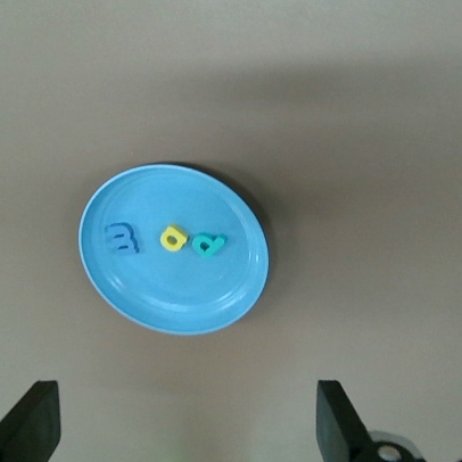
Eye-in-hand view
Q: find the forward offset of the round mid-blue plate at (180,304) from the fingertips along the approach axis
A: 0.325 m.
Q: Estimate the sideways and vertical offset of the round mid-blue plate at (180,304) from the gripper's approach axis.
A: Left 0.032 m; down 0.057 m.
